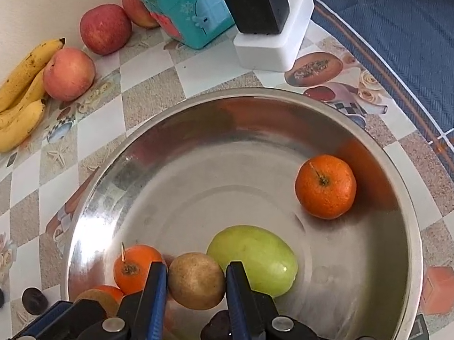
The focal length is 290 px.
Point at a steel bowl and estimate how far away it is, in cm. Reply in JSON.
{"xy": [215, 163], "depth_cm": 21.4}
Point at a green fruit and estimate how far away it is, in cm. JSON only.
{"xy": [270, 262], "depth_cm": 13.9}
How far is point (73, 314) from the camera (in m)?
0.117
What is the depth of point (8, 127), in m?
0.357
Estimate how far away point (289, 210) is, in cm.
17.9
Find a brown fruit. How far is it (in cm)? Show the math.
Location: (194, 275)
Endpoints: (196, 252), (196, 309)
Size in the image = 309 - 252 = 57 px
Real size ≈ 2.5 cm
Depth = focal length · real size / size in the image = 290 · 2.5 / 57 = 12.7 cm
